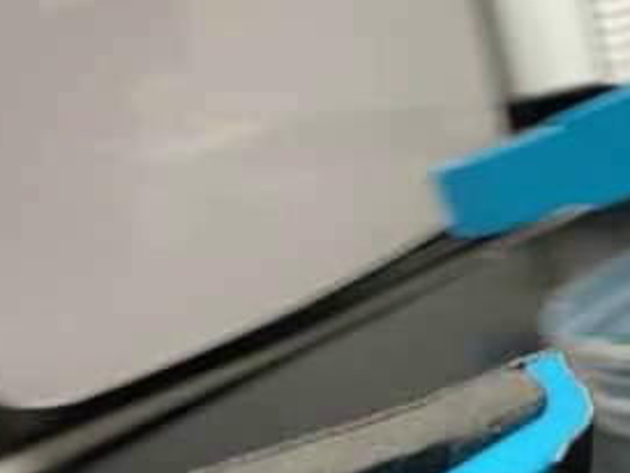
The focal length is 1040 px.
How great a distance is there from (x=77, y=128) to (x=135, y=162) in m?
0.026

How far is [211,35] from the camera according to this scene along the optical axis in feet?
1.460

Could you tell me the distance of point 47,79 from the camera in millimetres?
402

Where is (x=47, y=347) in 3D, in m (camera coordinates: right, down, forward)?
(-0.100, 0.042, 0.403)

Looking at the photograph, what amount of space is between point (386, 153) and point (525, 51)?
0.117m

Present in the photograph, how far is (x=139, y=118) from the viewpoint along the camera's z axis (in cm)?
42.5

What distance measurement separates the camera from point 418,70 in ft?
1.703

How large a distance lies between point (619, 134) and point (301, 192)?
17.6 cm

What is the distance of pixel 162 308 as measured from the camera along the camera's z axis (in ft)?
1.412

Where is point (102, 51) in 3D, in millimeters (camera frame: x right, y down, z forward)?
(-82, -71, 415)

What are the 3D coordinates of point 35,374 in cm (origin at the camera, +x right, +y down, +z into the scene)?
(-10.3, 5.2, 40.0)

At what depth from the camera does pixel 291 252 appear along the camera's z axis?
18.50 inches

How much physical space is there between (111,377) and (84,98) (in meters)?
0.109

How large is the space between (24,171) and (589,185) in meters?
0.206

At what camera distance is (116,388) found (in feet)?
1.371

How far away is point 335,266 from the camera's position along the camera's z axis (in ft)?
1.593

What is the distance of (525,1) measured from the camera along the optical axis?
55.4cm

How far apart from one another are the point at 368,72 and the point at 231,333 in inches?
5.64
